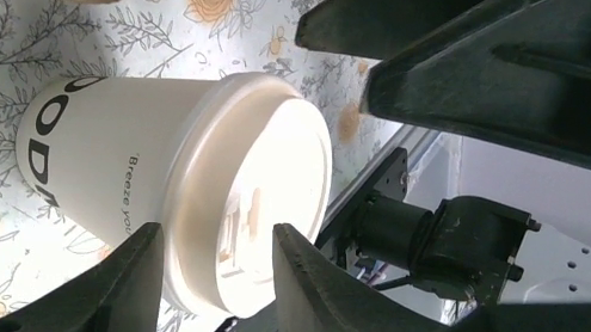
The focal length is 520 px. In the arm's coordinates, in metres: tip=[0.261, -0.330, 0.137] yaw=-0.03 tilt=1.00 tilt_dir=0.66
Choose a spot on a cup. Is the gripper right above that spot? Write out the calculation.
Cup: at (197, 155)
Going straight down, the gripper lands at: (197, 217)
Error right in the image: about 0.003 m
Error up in the image: about 0.018 m
Image right, in the arm's axes = (cos(yaw), sin(yaw)) = (cos(-0.03), sin(-0.03)) = (1.000, -0.030)
Image up, in the arm's axes = (-sin(yaw), cos(yaw)) = (0.030, 1.000)
Move = error right * image right + error up * image up = 0.003 * (1.000, -0.030) + 0.018 * (0.030, 1.000) = (0.004, 0.018) m
Goal = tip + move = (0.261, -0.330) + (0.004, 0.018) = (0.265, -0.312) m
Length of the move = sqrt(0.004^2 + 0.018^2) = 0.018 m
Lined up (within 0.02 m)? 0.018 < 0.02, so yes
